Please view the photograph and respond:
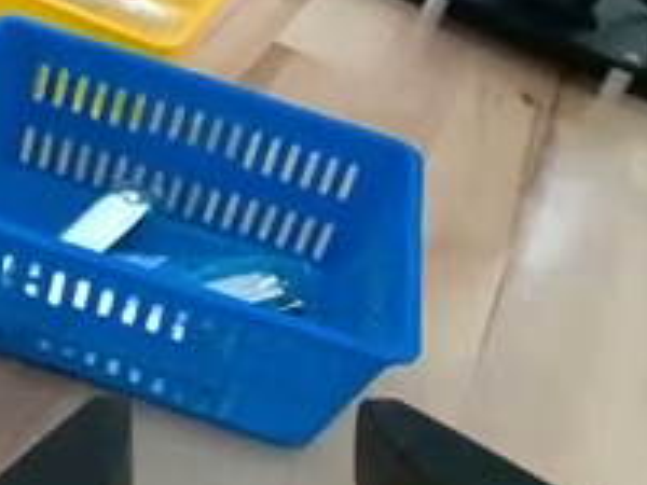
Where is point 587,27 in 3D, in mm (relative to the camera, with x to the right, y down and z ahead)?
(142, -118, 612)

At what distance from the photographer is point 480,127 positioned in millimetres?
527

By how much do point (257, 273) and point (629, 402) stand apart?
0.476 feet

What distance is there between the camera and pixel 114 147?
1.209 ft

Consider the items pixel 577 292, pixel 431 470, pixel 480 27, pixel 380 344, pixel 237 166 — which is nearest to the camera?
pixel 431 470

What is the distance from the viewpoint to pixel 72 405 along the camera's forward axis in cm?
30.2

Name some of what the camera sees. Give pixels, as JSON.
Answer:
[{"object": "blue tray", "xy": [163, 263]}]

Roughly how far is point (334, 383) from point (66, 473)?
0.686 ft

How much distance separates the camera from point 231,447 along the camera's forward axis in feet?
1.02

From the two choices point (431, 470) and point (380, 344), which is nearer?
point (431, 470)

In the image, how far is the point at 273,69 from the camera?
1.656ft

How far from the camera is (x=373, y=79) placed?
0.53m

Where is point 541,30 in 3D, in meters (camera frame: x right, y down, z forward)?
(0.115, -0.115, 0.598)

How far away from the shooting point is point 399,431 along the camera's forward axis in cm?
9.7

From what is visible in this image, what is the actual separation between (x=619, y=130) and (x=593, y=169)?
5.4 cm

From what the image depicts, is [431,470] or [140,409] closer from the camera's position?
[431,470]

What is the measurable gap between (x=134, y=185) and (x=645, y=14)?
38.7 cm

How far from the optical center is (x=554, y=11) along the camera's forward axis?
61.2 cm
